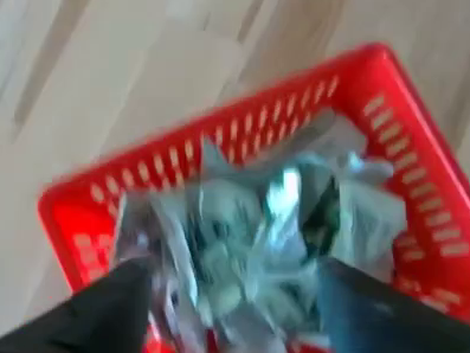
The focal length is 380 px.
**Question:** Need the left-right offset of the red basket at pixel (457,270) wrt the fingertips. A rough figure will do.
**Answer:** Right by 9 centimetres

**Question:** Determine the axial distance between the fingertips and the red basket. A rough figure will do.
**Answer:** 4 centimetres

